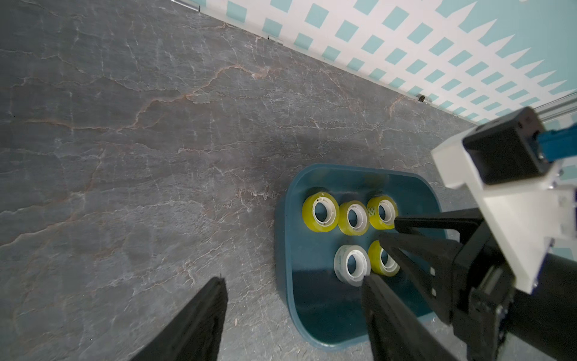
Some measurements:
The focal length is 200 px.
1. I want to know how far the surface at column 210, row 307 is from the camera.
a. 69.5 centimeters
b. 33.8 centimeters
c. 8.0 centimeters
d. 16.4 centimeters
c.
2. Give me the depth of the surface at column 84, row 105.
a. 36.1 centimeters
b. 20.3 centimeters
b.
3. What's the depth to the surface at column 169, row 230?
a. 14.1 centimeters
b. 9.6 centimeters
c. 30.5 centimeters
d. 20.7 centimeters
d.
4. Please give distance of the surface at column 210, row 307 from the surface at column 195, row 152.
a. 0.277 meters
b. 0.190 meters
b.
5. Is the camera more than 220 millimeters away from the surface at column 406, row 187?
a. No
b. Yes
b.
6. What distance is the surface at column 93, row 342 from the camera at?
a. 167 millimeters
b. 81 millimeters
a.
